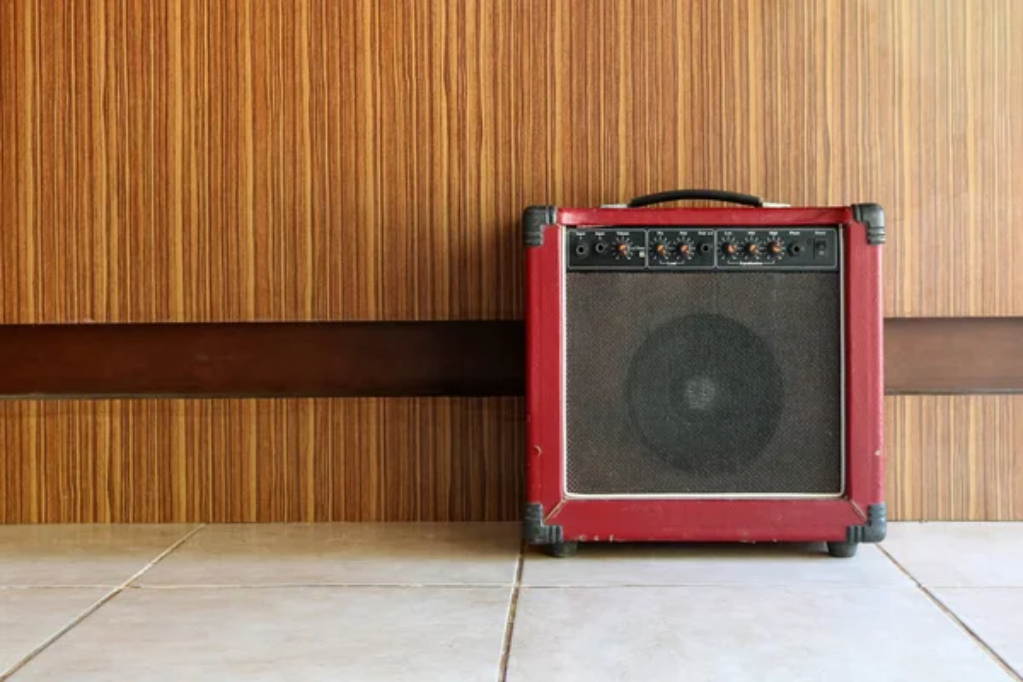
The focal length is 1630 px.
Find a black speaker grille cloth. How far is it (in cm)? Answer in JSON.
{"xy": [703, 382], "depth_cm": 154.2}
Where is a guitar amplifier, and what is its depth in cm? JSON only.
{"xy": [705, 372], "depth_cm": 154.2}
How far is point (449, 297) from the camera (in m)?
1.720
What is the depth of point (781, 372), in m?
1.543
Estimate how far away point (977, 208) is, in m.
1.704
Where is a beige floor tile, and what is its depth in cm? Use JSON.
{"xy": [710, 565], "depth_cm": 153.7}
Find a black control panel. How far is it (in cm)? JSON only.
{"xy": [703, 248], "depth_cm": 154.0}
